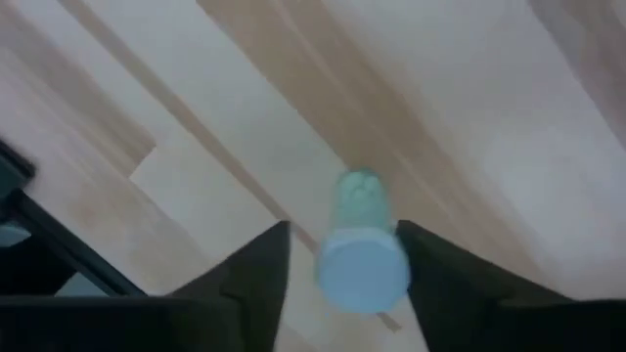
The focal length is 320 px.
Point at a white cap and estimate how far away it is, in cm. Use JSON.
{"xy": [362, 276], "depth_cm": 9.1}
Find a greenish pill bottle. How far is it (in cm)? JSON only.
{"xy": [361, 199], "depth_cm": 11.7}
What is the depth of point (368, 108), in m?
0.135
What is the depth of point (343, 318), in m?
0.178
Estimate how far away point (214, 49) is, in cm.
13.5
